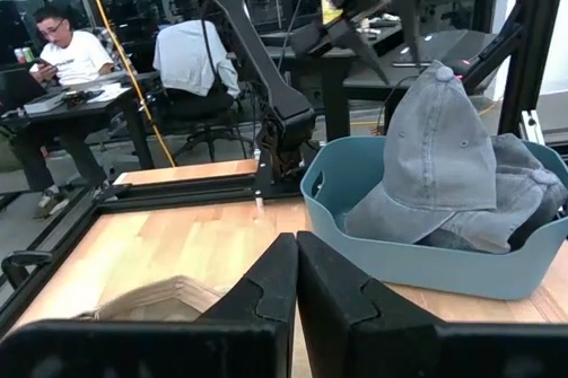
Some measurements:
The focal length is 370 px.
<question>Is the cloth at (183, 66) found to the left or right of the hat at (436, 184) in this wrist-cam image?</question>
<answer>Left.</answer>
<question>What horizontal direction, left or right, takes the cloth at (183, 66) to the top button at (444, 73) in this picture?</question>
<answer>Right.</answer>
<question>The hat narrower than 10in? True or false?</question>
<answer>True.</answer>
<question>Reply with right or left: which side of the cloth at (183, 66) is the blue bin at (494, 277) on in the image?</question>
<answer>Right.</answer>
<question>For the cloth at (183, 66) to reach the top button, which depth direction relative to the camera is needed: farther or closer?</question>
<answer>Closer.</answer>
